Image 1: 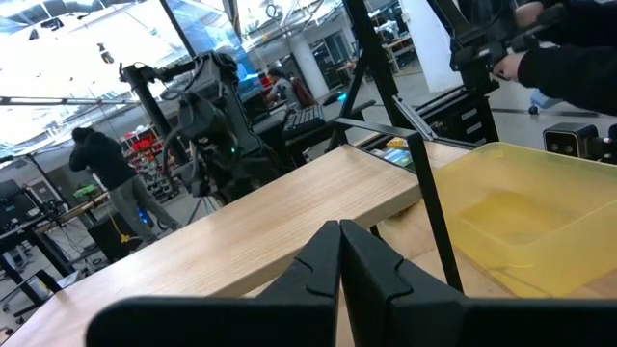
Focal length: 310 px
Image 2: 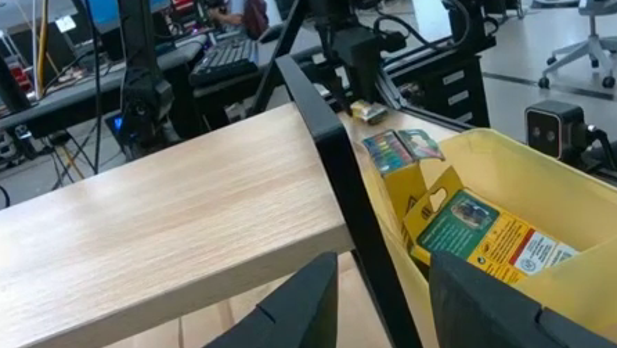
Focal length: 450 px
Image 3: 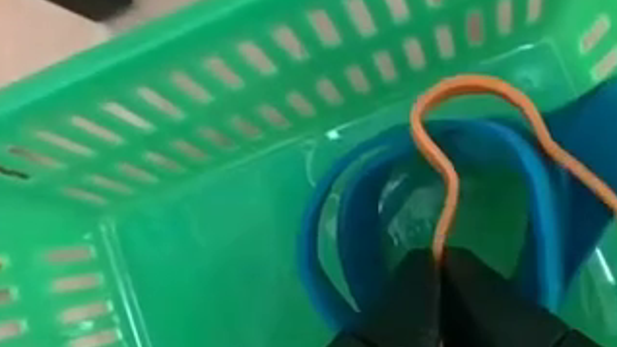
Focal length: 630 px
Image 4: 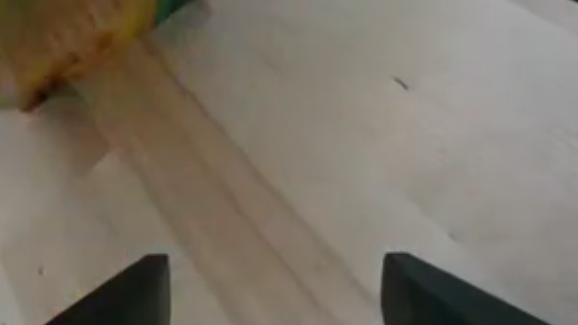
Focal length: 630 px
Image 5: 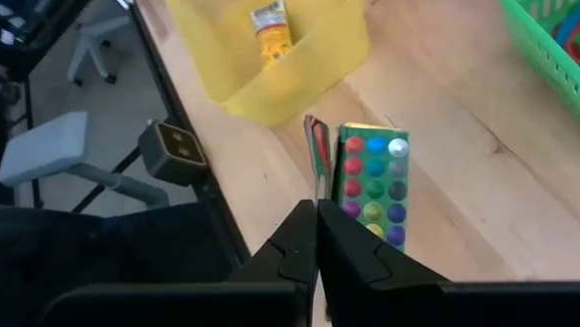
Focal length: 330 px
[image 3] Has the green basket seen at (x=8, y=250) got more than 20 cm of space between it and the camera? Nope
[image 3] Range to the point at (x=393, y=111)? Around 15.3 cm
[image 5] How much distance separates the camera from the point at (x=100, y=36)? Around 196.5 cm
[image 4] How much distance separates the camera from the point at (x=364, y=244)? Around 12.6 cm
